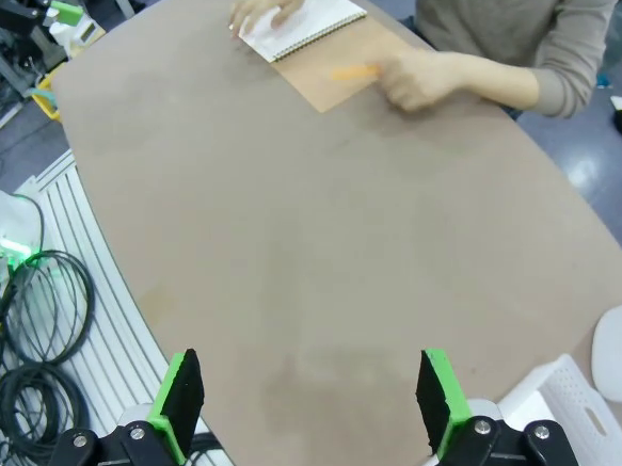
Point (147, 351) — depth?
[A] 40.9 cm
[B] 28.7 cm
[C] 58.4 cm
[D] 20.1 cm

C

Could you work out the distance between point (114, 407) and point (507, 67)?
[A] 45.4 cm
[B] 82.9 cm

B

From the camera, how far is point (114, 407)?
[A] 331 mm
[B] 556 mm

B

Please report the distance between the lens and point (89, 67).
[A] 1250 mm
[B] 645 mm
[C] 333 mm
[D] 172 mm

B

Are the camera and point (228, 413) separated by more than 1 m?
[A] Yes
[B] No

B

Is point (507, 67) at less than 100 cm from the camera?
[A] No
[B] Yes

B

